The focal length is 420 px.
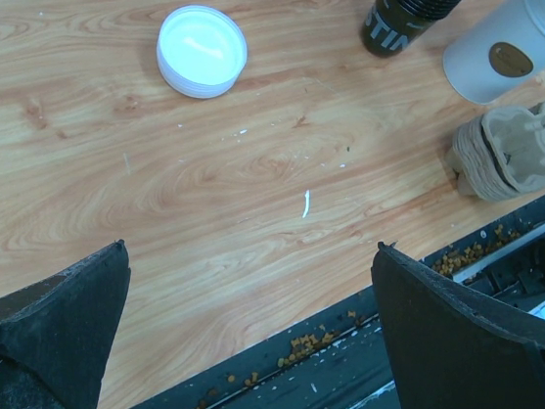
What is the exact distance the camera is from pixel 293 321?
42.9cm

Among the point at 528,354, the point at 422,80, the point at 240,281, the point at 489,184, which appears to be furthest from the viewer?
the point at 422,80

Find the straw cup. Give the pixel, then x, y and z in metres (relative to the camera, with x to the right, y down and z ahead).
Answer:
[508,47], at (0.294, -0.197, 0.538)

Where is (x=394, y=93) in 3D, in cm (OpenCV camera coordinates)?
(16.3, -14.9, 57.3)

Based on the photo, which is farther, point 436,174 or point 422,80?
point 422,80

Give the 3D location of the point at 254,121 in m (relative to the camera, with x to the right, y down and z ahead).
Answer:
(-0.021, -0.094, 0.481)

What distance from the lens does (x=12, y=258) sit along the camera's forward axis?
1.160 ft

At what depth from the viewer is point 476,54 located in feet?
1.880

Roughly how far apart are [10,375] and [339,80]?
0.524m

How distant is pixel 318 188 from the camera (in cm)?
48.7

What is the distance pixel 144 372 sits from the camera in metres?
0.366

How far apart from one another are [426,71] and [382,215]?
24.2 centimetres

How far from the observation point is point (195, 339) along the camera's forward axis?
39.0cm

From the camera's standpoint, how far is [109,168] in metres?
0.406

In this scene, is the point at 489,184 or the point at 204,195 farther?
the point at 489,184

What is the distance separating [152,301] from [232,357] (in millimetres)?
97

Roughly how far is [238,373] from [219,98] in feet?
0.960

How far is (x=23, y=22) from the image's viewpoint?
41.7 centimetres
